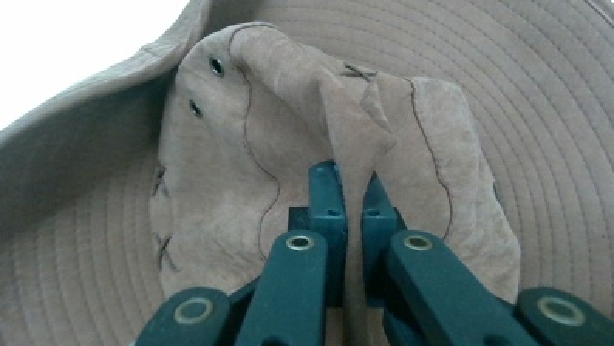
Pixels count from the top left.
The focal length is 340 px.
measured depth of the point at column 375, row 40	0.20 meters
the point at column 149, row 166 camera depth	0.18 meters
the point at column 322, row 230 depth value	0.08 meters
